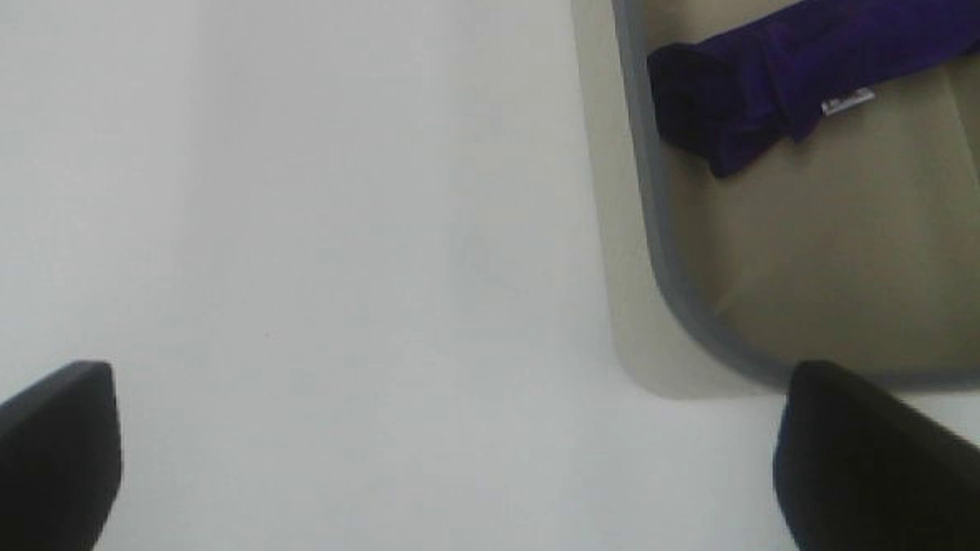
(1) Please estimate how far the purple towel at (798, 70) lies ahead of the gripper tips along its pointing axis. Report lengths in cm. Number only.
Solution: 30.2
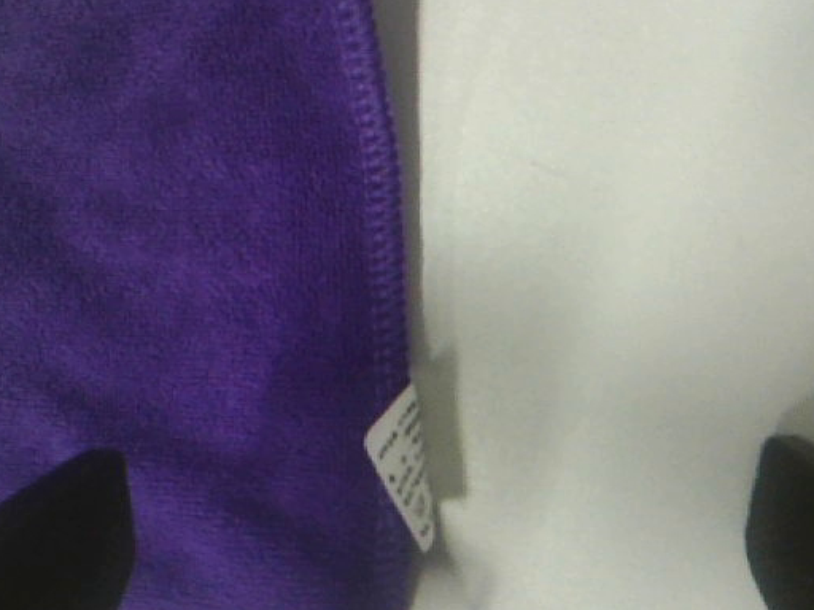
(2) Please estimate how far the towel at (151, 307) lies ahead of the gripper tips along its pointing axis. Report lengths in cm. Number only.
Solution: 2.9
